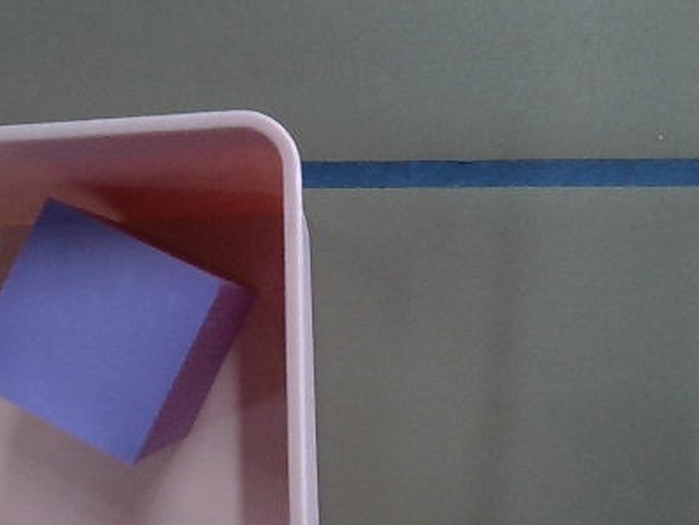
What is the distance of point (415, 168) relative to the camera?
0.30 meters

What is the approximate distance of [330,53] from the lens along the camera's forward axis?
30.6 cm

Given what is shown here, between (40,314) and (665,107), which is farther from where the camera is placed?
(665,107)

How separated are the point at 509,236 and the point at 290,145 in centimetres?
12.5

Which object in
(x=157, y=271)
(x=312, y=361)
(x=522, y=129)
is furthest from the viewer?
(x=522, y=129)

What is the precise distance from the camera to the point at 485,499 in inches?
11.44

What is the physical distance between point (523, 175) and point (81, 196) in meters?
0.16

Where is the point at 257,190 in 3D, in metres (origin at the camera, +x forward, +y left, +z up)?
(0.265, 0.030, 0.023)

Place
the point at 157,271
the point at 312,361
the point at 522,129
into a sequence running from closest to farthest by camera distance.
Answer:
the point at 157,271
the point at 312,361
the point at 522,129

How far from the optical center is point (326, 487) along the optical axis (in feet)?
0.96

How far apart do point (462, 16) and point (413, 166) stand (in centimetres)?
5.9

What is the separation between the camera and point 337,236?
300mm

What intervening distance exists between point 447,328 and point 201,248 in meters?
0.10

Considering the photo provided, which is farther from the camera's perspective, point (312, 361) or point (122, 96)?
point (122, 96)

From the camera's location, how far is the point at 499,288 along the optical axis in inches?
11.64

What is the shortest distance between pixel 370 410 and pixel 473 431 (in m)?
0.04

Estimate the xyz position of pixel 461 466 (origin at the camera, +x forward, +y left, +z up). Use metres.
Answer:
(0.292, -0.041, -0.074)

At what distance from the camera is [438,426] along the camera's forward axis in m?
0.29

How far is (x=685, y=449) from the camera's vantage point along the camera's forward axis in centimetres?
28.8

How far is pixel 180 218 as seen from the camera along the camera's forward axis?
301 millimetres

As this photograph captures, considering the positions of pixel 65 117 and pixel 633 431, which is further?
pixel 65 117

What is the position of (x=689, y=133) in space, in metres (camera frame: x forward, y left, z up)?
(0.296, -0.123, 0.047)

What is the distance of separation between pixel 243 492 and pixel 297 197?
0.14m
